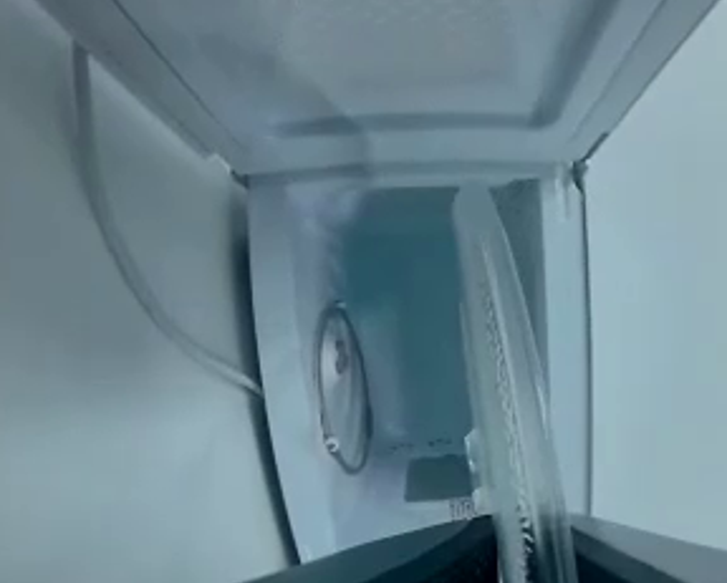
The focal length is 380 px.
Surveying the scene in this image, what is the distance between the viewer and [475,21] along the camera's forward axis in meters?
0.136

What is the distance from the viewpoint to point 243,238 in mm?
329

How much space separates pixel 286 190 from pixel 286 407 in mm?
164

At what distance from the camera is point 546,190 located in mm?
242

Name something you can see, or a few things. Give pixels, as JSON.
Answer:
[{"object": "plate", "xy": [521, 455]}]

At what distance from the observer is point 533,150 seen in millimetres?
223

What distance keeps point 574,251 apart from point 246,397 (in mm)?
272

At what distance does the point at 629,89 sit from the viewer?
0.148 m

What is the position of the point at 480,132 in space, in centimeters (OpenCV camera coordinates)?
(6.5, -9.7, 21.4)

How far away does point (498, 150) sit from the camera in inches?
9.02

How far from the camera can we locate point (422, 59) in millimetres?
163

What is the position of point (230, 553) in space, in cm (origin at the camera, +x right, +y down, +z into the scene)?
(-10.6, 18.0, 24.6)

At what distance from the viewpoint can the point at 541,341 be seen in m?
0.242

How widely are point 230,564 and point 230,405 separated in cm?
11.4
